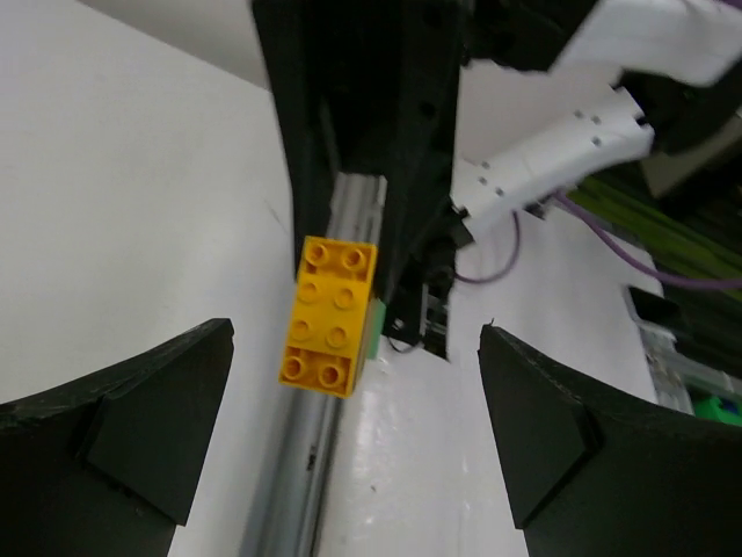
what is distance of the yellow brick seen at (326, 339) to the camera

It's about 0.183 m away.

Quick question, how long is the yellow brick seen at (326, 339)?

I make the yellow brick seen at (326, 339) about 0.062 m.

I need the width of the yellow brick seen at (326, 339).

It measures about 0.031 m.

